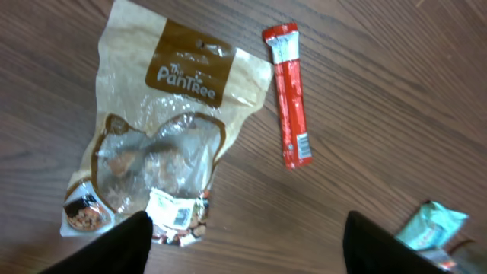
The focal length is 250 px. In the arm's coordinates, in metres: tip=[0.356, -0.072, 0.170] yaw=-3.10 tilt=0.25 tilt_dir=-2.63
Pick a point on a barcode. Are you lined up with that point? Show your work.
Barcode: pixel (303, 141)
Spot straight below the gripper: (208, 119)
Error right in the picture ≈ 0.108 m
Error up in the picture ≈ -0.037 m
Picture right, in the arm's axes = (cos(yaw), sin(yaw)) = (cos(-3.10), sin(-3.10)) = (-0.999, -0.042)
Picture up, in the arm's axes = (-sin(yaw), cos(yaw)) = (0.042, -0.999)
Move = error right · picture right + error up · picture up = 0.108 · (-0.999, -0.042) + (-0.037) · (0.042, -0.999) = (-0.109, 0.032) m
Target = tip + move = (0.356, -0.072) + (-0.109, 0.032) = (0.247, -0.040) m
Distance to move = √((-0.109)² + 0.032²) = 0.114 m
Lined up (within 0.02 m)? 0.114 ≥ 0.02, so no
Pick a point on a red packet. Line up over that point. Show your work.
Red packet: pixel (281, 35)
Spot straight below the gripper: (208, 119)
Error right in the picture ≈ 0.074 m
Error up in the picture ≈ 0.077 m
Picture right, in the arm's axes = (cos(yaw), sin(yaw)) = (cos(-3.10), sin(-3.10)) = (-0.999, -0.042)
Picture up, in the arm's axes = (-sin(yaw), cos(yaw)) = (0.042, -0.999)
Move = error right · picture right + error up · picture up = 0.074 · (-0.999, -0.042) + 0.077 · (0.042, -0.999) = (-0.071, -0.080) m
Target = tip + move = (0.356, -0.072) + (-0.071, -0.080) = (0.285, -0.152) m
Distance to move = √((-0.071)² + (-0.080)²) = 0.107 m
Lined up before moving (within 0.02 m)? 0.107 ≥ 0.02, so no
